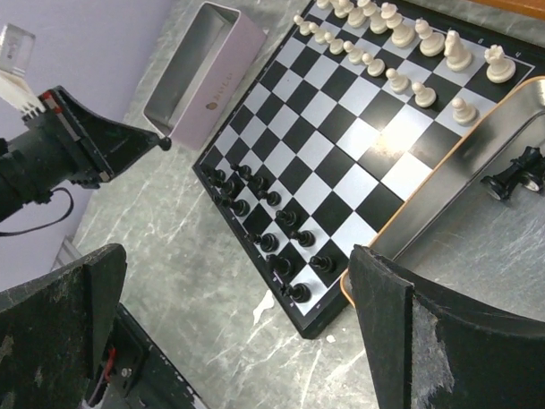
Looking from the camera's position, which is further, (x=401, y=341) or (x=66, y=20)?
(x=66, y=20)

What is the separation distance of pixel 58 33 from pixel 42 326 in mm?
728

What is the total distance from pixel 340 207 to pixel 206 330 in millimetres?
213

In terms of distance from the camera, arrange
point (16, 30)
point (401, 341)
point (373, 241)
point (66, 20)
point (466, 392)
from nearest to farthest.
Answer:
point (466, 392), point (401, 341), point (373, 241), point (16, 30), point (66, 20)

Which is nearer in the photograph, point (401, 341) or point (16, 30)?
point (401, 341)

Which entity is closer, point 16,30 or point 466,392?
point 466,392

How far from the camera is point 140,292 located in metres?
0.542

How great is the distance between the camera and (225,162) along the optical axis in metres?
0.472

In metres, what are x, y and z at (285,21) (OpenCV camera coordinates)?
(0.017, -0.237, 0.503)

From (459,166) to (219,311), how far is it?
283 millimetres

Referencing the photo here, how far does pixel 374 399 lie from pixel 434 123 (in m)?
0.221

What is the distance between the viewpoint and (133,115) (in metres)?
0.725

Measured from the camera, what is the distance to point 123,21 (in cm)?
71.9

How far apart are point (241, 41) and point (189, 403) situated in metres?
0.438

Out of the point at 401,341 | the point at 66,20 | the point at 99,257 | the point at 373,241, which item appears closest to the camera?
the point at 401,341

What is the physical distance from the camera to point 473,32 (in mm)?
316

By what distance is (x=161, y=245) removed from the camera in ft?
1.769

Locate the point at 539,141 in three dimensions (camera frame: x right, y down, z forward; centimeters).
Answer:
(18.4, -4.3, 27.7)

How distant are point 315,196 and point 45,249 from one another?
24.31 inches

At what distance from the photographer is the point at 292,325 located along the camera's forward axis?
36.6 cm

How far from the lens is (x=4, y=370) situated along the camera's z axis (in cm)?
7.5

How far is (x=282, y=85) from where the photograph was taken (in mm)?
445

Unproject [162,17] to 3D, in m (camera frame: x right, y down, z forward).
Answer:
(-0.221, -0.374, 0.764)
